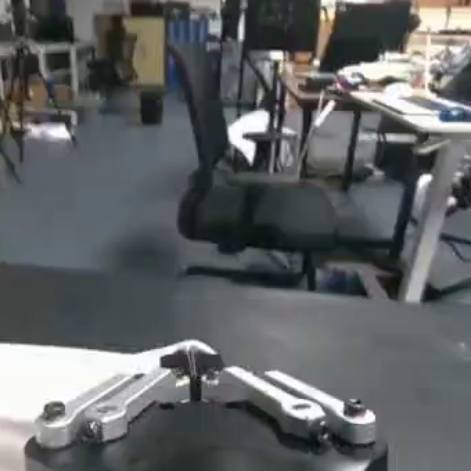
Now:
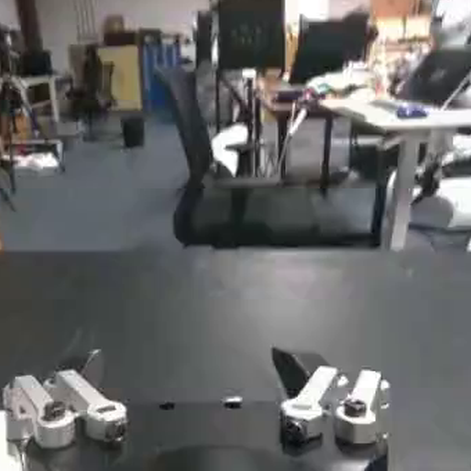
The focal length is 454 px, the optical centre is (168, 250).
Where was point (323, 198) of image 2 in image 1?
[345, 198]
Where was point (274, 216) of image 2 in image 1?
[289, 218]
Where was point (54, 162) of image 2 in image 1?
[67, 134]
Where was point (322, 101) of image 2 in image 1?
[353, 93]
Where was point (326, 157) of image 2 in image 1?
[351, 152]
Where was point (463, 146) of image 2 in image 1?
out of view
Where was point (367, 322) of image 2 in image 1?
[405, 437]
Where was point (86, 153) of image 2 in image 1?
[101, 127]
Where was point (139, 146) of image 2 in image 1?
[156, 124]
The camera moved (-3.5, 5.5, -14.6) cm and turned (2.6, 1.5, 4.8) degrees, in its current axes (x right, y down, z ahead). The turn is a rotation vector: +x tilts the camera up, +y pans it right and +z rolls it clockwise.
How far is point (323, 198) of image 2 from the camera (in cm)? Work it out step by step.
Same point in image 1: (345, 198)
Lens distortion: small
Corrected for the turn = (345, 198) rotated by (-2.6, -1.5, -4.8) degrees = (327, 205)
Shift in y = 205 - 198 = 7 px, too small to triangulate
Depth ≈ 328.9 cm
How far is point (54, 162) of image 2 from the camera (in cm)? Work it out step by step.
Same point in image 1: (67, 134)
Lens distortion: small
Corrected for the turn = (67, 134) rotated by (-2.6, -1.5, -4.8) degrees = (47, 164)
Shift in x = 47 - 54 = -7 px, too small to triangulate
Depth ≈ 464.5 cm
